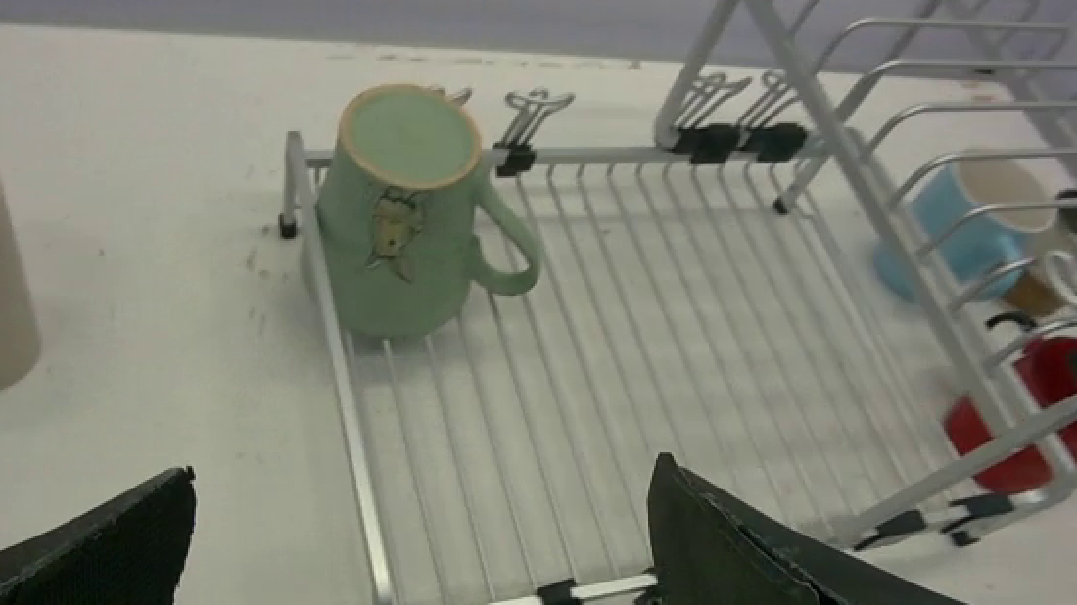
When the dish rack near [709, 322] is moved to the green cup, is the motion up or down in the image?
up
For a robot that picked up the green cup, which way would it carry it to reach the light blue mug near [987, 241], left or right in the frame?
right
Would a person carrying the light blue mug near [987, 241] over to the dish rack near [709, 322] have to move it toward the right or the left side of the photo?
left
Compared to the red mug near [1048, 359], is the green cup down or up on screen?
up
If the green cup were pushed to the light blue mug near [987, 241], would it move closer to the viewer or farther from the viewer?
farther
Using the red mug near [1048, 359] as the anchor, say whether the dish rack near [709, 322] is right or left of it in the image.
left
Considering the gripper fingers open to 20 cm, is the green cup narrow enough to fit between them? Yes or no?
yes
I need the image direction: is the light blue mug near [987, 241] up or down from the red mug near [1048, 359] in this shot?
up
